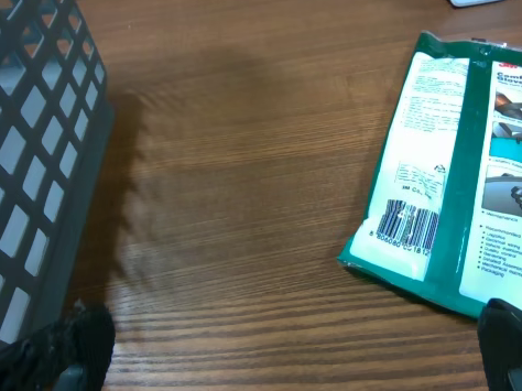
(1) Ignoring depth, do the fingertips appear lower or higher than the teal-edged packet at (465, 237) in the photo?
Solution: Lower.
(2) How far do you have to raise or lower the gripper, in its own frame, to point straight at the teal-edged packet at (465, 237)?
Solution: Down by 5.2 cm.
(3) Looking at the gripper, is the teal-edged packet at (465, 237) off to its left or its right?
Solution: Right.
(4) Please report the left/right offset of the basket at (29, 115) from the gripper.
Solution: Left by 15.8 cm.
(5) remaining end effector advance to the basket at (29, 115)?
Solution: 13.5 cm.
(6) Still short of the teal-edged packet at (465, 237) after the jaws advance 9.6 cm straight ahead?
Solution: Yes.
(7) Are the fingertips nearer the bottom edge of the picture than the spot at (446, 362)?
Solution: No.
